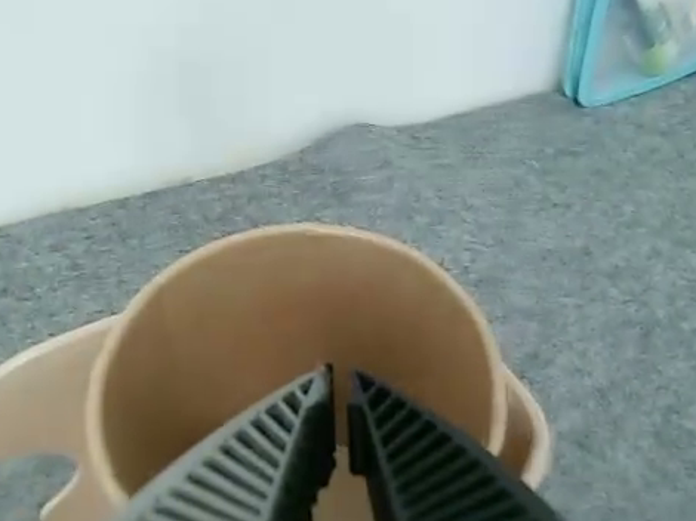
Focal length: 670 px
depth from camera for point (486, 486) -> 93 mm
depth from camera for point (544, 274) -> 376 mm
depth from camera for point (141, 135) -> 405 mm
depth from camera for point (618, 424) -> 315 mm
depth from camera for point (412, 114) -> 492 mm
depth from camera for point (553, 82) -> 534 mm
